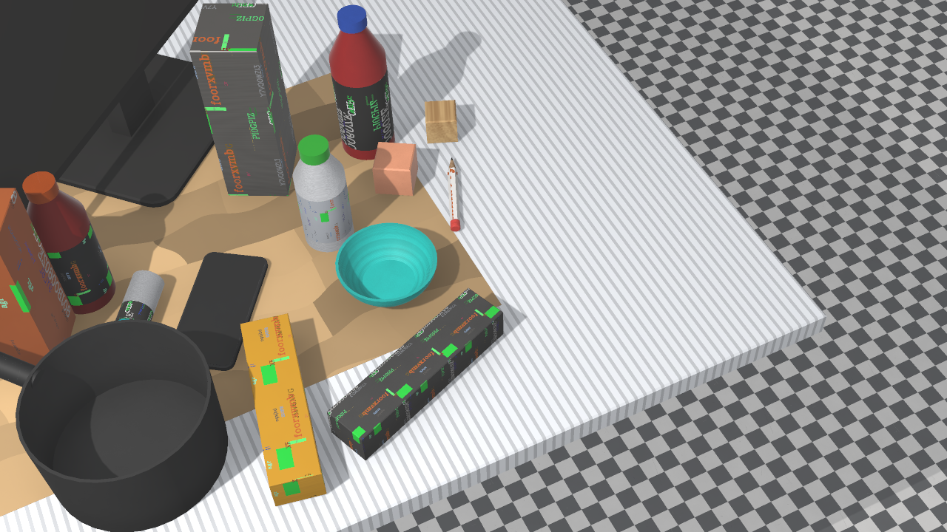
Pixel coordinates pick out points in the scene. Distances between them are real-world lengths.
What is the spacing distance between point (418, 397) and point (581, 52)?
0.538 meters

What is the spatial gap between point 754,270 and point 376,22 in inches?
22.73

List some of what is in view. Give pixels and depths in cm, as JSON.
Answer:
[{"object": "monitor", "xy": [91, 83], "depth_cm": 129.0}, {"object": "block", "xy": [395, 168], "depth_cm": 132.4}]

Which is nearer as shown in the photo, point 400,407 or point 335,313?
point 400,407

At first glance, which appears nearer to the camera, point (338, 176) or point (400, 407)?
point (400, 407)

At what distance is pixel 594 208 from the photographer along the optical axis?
133.5cm

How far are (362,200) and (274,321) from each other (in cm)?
20.7

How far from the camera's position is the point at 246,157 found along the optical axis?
131.4cm

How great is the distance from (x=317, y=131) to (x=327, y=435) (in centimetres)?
40.8

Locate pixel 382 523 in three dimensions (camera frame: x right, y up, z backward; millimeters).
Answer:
(-83, -236, -1132)

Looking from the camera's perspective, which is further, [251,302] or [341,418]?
[251,302]

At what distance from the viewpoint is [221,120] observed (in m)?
1.272

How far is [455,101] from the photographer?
1398 mm

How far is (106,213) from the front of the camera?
1.351 metres

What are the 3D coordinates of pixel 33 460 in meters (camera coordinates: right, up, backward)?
(-0.372, -0.165, -1.048)

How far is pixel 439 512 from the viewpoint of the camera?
211.3 cm

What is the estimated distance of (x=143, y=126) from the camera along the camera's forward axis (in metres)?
1.421

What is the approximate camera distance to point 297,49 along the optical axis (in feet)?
4.962
